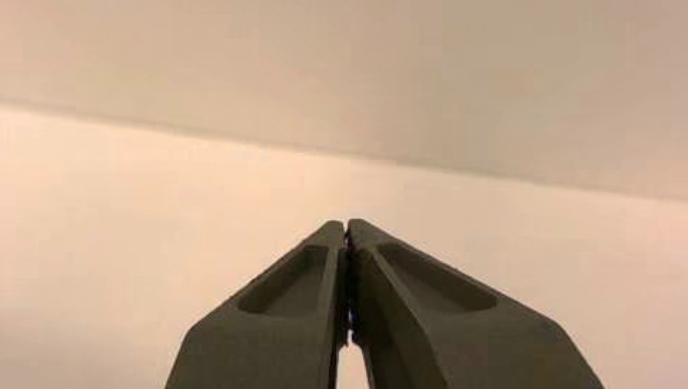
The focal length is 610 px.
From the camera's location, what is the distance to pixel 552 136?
60.0 cm

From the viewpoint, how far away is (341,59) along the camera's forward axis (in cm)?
57.9

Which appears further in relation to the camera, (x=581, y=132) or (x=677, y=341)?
(x=581, y=132)

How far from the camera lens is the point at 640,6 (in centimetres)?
49.5

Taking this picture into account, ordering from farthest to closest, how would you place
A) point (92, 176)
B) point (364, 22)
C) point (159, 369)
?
point (92, 176) → point (364, 22) → point (159, 369)

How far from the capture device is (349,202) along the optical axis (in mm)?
621

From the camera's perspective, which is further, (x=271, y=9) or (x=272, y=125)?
(x=272, y=125)

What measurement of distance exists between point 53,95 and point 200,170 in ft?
0.674

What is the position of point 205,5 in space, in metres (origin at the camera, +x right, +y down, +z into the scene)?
(-0.133, -0.181, 0.562)

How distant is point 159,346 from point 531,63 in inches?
15.84

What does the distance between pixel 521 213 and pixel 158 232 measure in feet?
1.166

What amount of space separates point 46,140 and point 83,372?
0.311m

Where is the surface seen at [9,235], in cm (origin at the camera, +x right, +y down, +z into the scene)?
(-32.1, 3.9, 57.1)

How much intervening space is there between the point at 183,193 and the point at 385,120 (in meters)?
0.220

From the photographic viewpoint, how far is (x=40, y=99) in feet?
2.251

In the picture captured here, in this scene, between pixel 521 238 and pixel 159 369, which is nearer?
pixel 159 369

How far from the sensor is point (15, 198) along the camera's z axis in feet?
1.989

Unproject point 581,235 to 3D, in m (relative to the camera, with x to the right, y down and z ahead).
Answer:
(0.226, 0.038, 0.600)

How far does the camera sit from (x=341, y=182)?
0.641 metres

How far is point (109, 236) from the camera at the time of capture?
22.63 inches

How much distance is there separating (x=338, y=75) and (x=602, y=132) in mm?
258

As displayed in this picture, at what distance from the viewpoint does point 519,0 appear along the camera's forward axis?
20.01 inches

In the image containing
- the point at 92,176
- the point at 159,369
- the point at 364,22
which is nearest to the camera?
the point at 159,369
